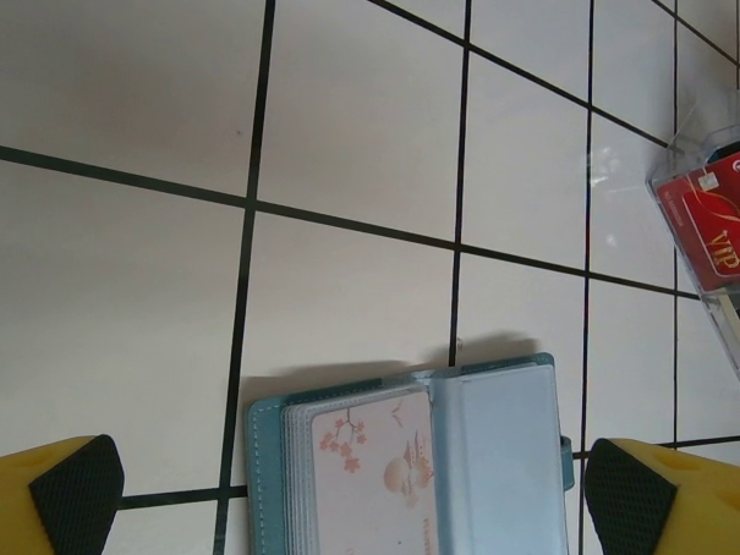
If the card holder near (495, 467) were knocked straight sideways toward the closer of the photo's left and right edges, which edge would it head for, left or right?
Right.
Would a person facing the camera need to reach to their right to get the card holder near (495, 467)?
No.
